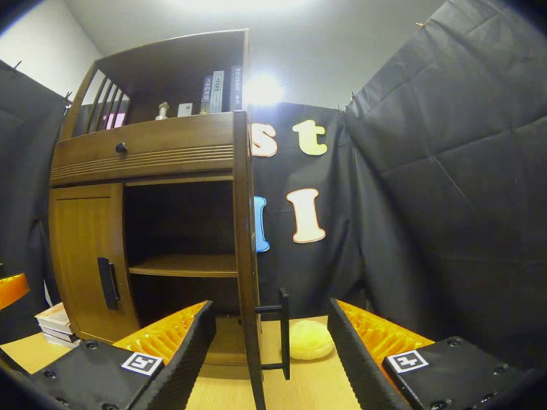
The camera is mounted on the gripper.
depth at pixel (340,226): 1.217 meters
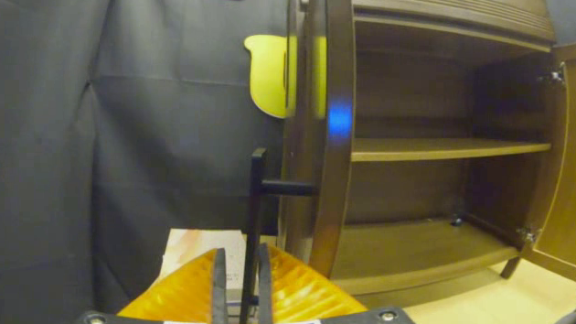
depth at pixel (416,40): 0.547 meters
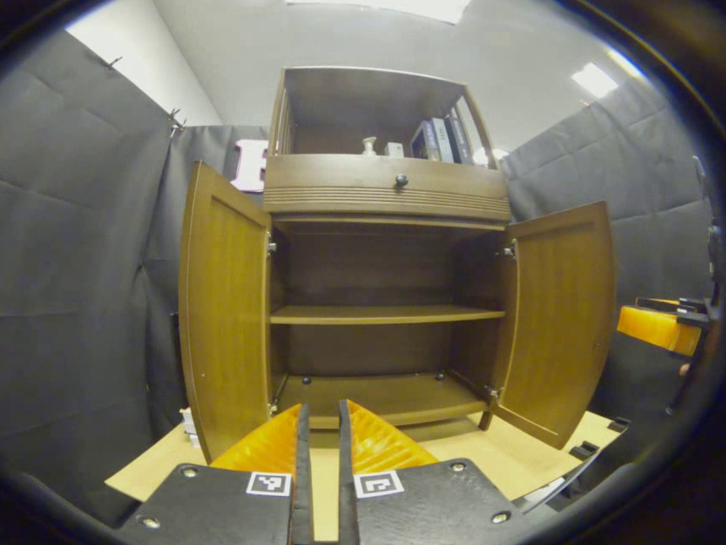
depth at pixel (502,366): 0.598 meters
